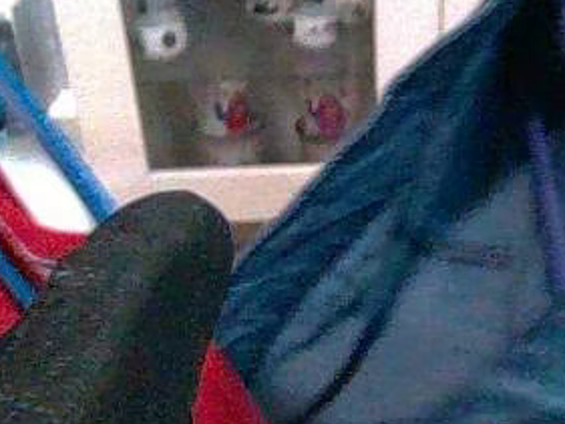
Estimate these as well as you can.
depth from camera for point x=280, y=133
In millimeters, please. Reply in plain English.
From where the picture was taken, point x=280, y=133 is about 945mm away.
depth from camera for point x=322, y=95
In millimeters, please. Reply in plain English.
From where the picture was taken, point x=322, y=95 is about 908mm away.
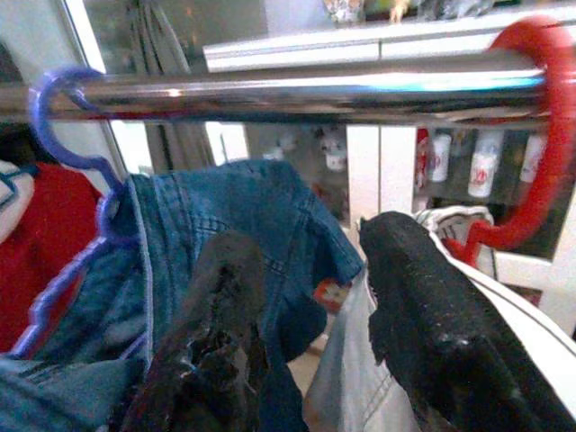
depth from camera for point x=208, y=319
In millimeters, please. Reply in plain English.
From where the picture was taken, point x=208, y=319 is about 65mm away.
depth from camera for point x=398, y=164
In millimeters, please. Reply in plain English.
From where the picture was taken, point x=398, y=164 is about 693mm away.
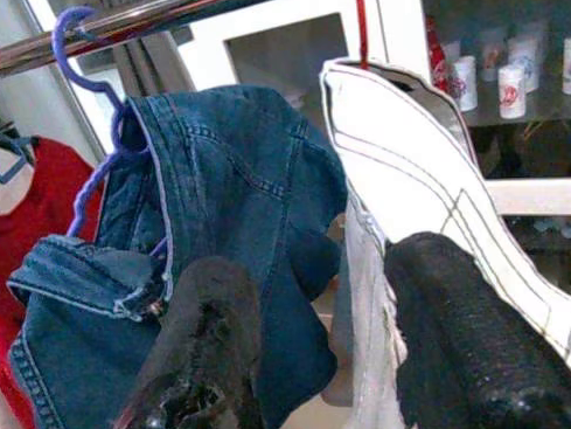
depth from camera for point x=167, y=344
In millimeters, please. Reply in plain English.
From where the picture was taken, point x=167, y=344 is about 71mm away.
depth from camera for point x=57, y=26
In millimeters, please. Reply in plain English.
From where the picture was taken, point x=57, y=26 is about 309mm away.
